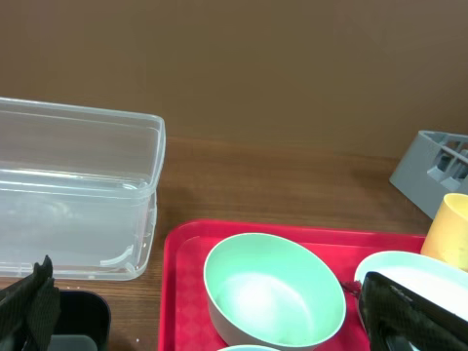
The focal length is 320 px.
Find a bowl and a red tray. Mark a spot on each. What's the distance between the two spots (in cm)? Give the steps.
Bowl: pixel (274, 292), depth ≈ 31.4 cm
Red tray: pixel (341, 247), depth ≈ 39.5 cm
Offset in the image plane ≈ 10.5 cm
Depth offset = 39.5 - 31.4 = 8.1 cm
Distance = sqrt(offset in the image plane^2 + depth offset^2) = sqrt(10.5^2 + 8.1^2) = 13.3 cm
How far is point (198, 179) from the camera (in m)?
0.489
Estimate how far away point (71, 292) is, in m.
0.234
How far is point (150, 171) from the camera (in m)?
0.441
